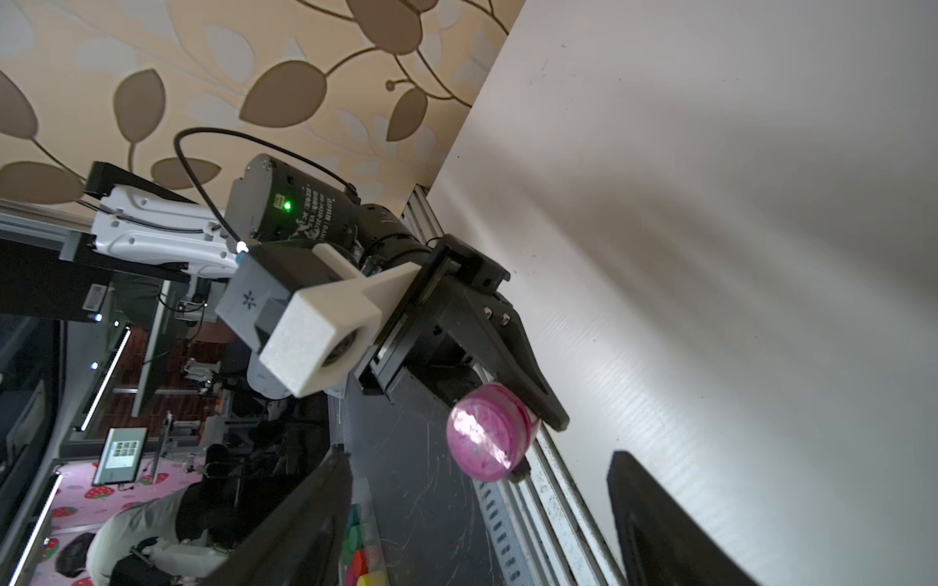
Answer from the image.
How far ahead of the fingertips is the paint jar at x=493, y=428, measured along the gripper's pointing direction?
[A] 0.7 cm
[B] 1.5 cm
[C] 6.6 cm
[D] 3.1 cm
D

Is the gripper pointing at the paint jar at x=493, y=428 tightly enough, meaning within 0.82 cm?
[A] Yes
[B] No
B

